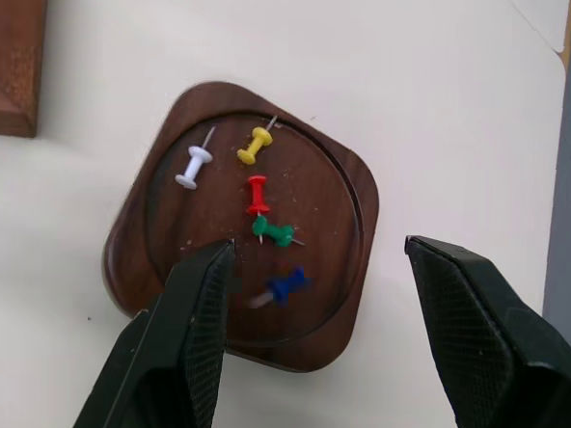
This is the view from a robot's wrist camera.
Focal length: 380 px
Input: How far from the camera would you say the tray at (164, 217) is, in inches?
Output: It's 5.1 in away.
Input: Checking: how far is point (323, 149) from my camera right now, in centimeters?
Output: It's 16.8 cm away.
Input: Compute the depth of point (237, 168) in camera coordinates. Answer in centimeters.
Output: Around 14.8 cm.
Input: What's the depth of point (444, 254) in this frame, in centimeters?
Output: 8.1 cm or so.
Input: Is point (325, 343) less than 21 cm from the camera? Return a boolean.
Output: true
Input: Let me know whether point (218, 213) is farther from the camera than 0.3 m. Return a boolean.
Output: false
